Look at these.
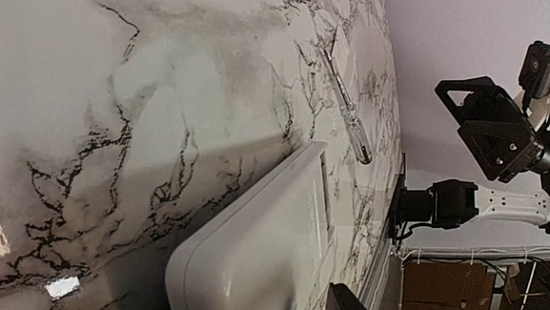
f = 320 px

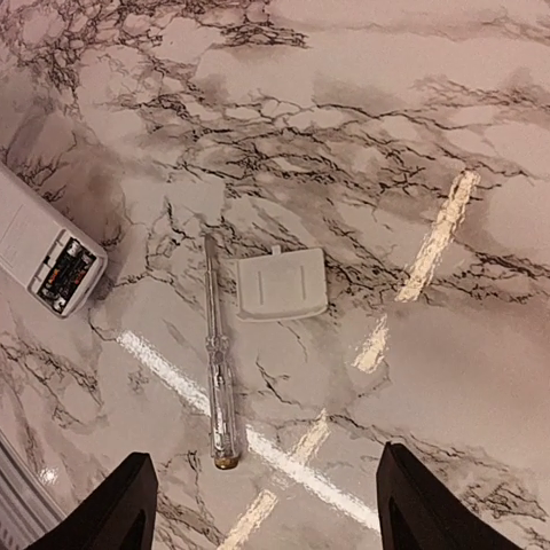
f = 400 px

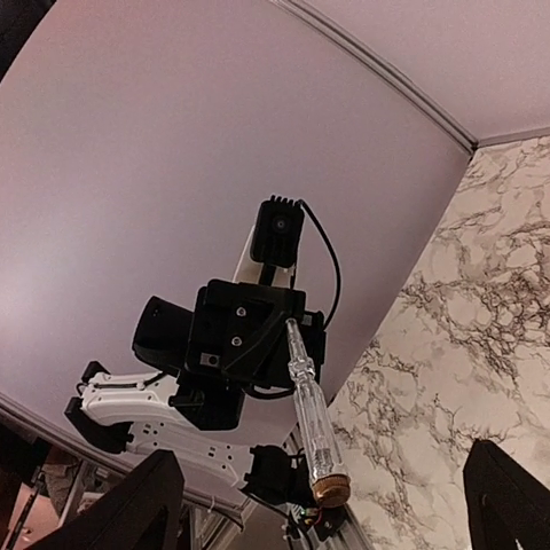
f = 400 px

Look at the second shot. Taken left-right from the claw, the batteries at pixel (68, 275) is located 11.7 cm to the left.
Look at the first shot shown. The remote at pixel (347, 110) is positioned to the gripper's right.
